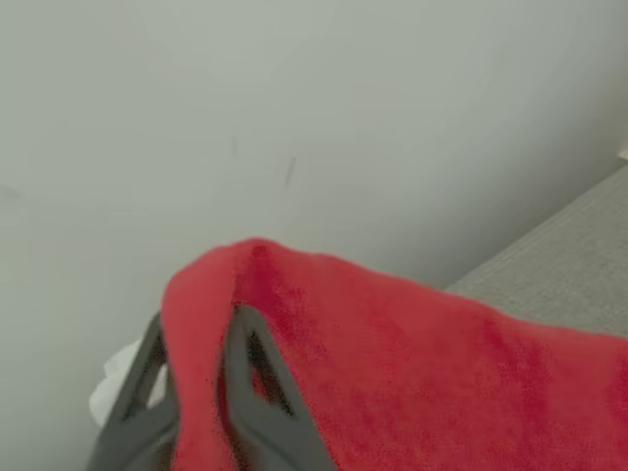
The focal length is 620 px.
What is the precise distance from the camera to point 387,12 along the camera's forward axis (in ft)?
0.944

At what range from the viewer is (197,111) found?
0.257 metres

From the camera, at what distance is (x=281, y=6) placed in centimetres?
25.5

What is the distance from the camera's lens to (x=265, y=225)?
0.312 meters

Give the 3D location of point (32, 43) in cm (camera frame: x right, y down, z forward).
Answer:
(-9.7, -6.7, 20.4)

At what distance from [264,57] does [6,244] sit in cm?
13.1

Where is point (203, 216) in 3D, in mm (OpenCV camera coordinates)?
(-51, -9, 287)

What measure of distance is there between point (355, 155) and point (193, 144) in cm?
9.2

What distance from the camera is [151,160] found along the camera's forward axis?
256 mm

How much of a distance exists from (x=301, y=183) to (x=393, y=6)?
0.089 metres

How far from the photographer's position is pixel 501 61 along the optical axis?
34.7 cm

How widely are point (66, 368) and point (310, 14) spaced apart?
0.644 ft

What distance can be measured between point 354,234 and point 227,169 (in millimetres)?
99

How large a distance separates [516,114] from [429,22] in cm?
9.9

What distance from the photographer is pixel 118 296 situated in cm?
28.3

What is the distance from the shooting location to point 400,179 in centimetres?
35.2

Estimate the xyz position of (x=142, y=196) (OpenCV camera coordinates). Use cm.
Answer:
(-7.3, -1.7, 26.2)

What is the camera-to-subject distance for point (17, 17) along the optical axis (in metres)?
0.197
